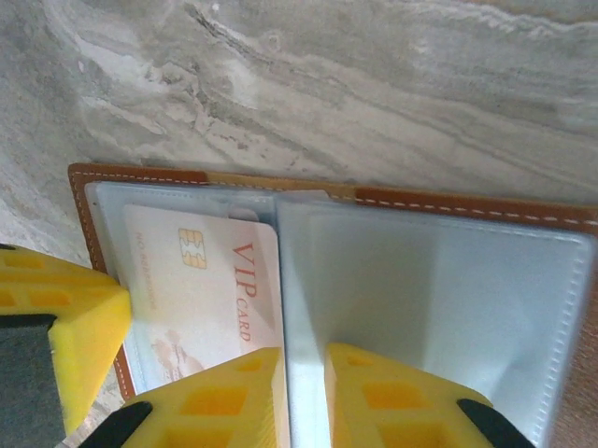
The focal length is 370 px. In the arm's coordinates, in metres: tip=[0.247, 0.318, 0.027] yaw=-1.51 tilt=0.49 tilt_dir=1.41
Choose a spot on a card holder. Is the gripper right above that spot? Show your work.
Card holder: at (528, 273)
Spot straight below the gripper: (314, 348)
Offset right in the picture ≈ 0.045 m
Offset up in the picture ≈ 0.031 m
Picture right, in the arm's axes = (cos(yaw), sin(yaw)) = (cos(-1.51), sin(-1.51)) = (0.061, -0.998)
Picture up, in the arm's axes = (-sin(yaw), cos(yaw)) = (0.998, 0.061)
Move = offset right · picture right + offset up · picture up = 0.045 · (0.061, -0.998) + 0.031 · (0.998, 0.061) = (0.034, -0.043) m
Goal = tip + move = (0.247, 0.318) + (0.034, -0.043) = (0.281, 0.275) m
Length of the move = √(0.034² + (-0.043)²) = 0.055 m
Lined up (within 0.02 m)? 0.055 ≥ 0.02, so no
